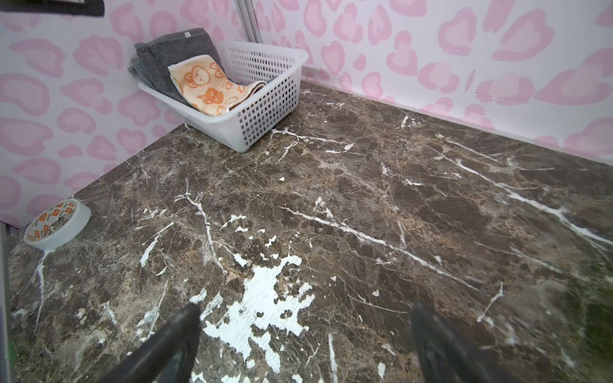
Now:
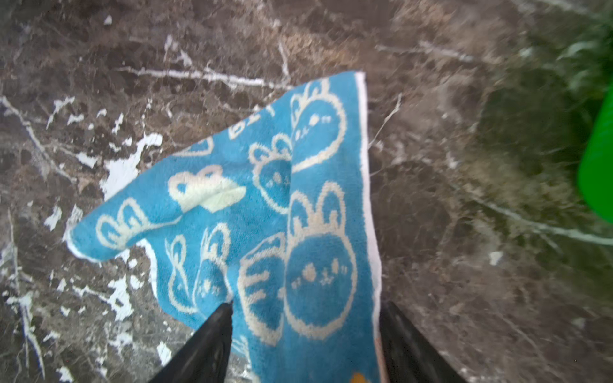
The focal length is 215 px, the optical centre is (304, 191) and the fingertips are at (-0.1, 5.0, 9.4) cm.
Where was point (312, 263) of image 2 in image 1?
out of view
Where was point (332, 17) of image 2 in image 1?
[438, 214]
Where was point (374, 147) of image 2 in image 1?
[485, 322]
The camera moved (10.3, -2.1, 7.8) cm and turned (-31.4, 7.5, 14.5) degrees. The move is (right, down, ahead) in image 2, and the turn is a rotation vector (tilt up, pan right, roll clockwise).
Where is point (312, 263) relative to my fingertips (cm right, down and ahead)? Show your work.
In image 1: out of view, so can't triangulate
Estimated depth ~ 10.1 cm
Right of the camera ~ 0.4 cm
Down from the camera ~ 3.2 cm
Offset = (right, down, depth) - fingertips = (0.4, 3.2, 10.1) - (-0.1, 5.0, 9.4) = (0.5, -1.8, 0.7) cm
Is that point where the fingertips would close? maybe
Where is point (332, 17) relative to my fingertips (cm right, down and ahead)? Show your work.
In image 1: (438, 214)
Lens distortion: small
With the camera's turn undone = (438, 214) rotated by (31.4, -7.5, -14.5) degrees = (403, 58)
Disparity in x = 403 - 332 = 71 px
Pixels from centre = 403 - 304 = 99 px
Depth = (focal length * move right - pixels from centre * move ahead) / disparity = (215 * 10.3 - 99 * 7.8) / 71 = (2214.5 - 772.2) / 71 = 1442.3 / 71 = 20.3 cm
Right of the camera ~ 2.7 cm
Down from the camera ~ -15.4 cm
Offset = (right, down, depth) - fingertips = (2.7, -15.4, 20.3) - (-0.1, 5.0, 9.4) = (2.8, -20.4, 10.9) cm
Is that point where the fingertips would close? no
